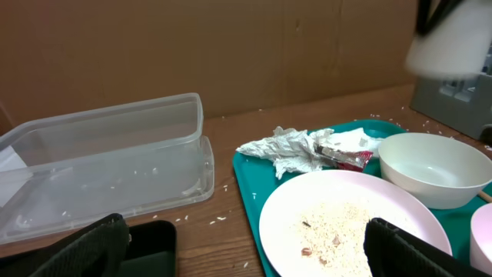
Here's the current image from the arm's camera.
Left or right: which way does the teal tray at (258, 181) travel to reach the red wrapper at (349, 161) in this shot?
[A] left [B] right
[B]
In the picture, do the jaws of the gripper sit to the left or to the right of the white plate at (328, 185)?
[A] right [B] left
[B]
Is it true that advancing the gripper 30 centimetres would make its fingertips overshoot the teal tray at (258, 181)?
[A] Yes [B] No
[A]
